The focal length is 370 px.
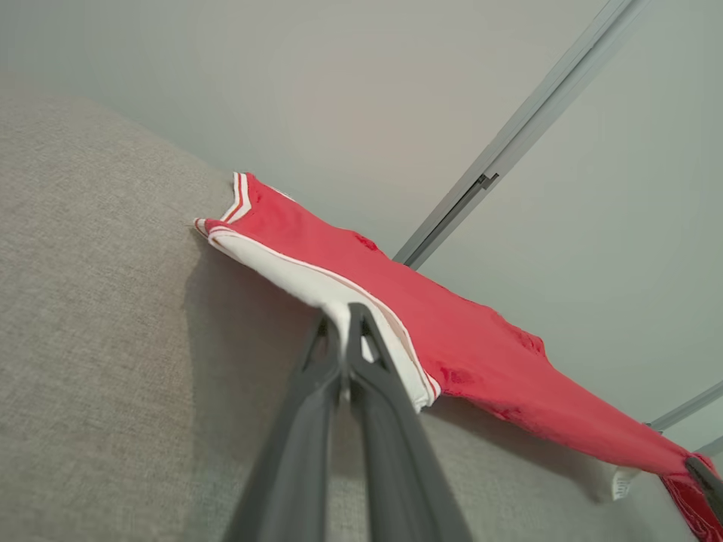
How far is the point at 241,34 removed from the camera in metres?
0.51

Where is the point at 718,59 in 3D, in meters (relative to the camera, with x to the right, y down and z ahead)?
(0.577, -0.342, 0.572)

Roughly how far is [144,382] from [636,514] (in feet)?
1.43

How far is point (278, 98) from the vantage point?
0.56 meters

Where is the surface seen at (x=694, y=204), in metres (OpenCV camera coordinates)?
(0.655, -0.131, 0.722)

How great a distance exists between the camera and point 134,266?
207 millimetres

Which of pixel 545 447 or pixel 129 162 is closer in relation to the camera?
pixel 129 162

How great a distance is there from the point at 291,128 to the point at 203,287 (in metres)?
0.44

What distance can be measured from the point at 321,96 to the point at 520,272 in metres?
0.53

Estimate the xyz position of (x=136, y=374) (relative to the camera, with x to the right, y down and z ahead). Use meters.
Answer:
(-0.102, 0.047, 0.164)

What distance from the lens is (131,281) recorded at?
199 mm

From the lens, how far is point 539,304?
0.85 meters

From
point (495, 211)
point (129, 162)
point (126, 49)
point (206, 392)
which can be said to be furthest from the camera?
point (495, 211)

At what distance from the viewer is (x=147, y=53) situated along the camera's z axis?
0.51 metres

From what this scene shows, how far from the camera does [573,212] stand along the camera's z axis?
0.72 meters

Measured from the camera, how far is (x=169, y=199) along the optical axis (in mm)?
276

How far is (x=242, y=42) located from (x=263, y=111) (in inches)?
3.88

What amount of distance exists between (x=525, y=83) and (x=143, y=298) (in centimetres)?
62.2

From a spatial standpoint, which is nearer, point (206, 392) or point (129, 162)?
point (206, 392)

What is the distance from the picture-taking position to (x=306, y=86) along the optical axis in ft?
1.83

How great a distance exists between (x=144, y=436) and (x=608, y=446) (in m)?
0.30

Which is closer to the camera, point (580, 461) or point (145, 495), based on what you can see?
point (145, 495)

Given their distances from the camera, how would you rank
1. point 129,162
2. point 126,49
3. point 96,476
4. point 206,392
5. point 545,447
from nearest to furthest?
point 96,476, point 206,392, point 129,162, point 545,447, point 126,49
